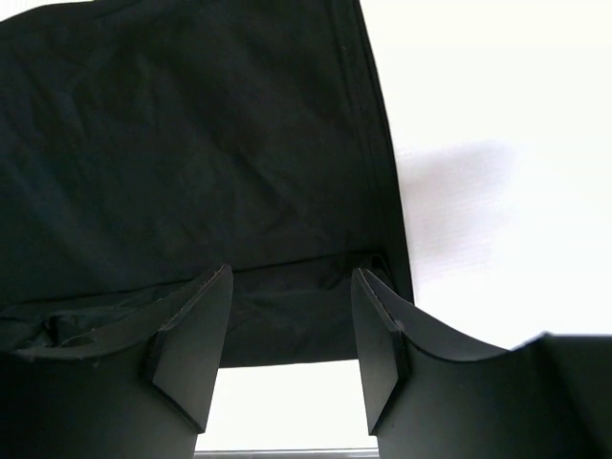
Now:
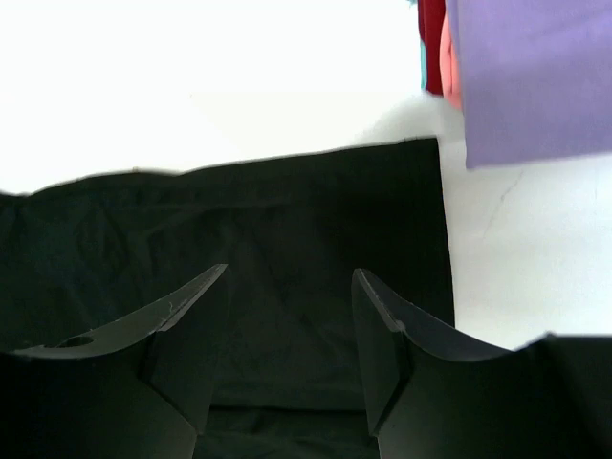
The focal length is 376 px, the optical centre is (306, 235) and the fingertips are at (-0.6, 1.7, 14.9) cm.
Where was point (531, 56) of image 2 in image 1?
out of view
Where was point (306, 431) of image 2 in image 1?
[256, 284]
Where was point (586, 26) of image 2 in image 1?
out of view
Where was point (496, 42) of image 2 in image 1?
out of view
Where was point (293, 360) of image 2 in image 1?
[237, 209]
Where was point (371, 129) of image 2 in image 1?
out of view
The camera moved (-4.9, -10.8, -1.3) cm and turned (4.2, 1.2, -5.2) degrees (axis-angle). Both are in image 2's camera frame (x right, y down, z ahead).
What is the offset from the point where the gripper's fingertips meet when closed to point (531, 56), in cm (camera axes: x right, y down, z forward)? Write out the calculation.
Match in image 1: out of view, so can't triangulate
Depth by eye ≈ 14.3 cm
Right of the camera ≈ 8.7 cm
Down from the camera ≈ -6.9 cm
From the fingertips = (right, down, depth) − fingertips = (8.7, -6.9, 14.3) − (-0.6, 1.7, 14.9) = (9.3, -8.6, -0.6) cm
Between the fingers? no
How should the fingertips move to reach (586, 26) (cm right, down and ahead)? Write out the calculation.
Match in image 1: out of view, so can't triangulate
Depth by eye ≈ 13.3 cm
Right of the camera = (x − centre x) × depth ÷ focal length = (586 − 306) × 13.3 ÷ 376 = 9.9 cm
Down from the camera = (y − centre y) × depth ÷ focal length = (26 − 235) × 13.3 ÷ 376 = -7.4 cm
From the fingertips = (right, down, depth) − fingertips = (9.9, -7.4, 13.3) − (-0.6, 1.7, 14.9) = (10.5, -9.1, -1.6) cm
Between the fingers? no
